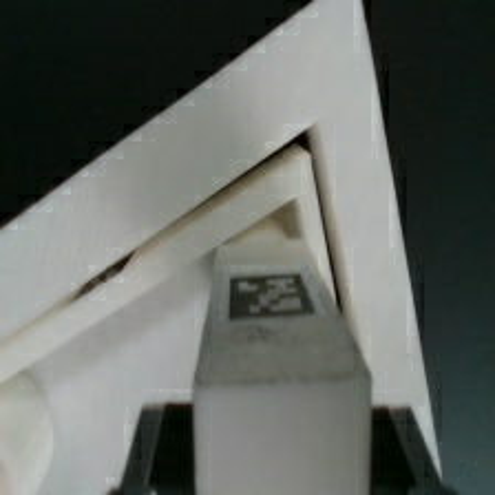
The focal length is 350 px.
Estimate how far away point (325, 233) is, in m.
0.126
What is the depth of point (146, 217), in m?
0.119
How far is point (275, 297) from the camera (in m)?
0.083
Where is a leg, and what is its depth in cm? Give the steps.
Position in the image: (275, 354)
Edge pixels: (199, 356), (361, 356)
Size in the image = 361 - 199 = 162 px
True size ≈ 3.0 cm
Depth = focal length · true size / size in the image = 350 · 3.0 / 162 = 6.5 cm
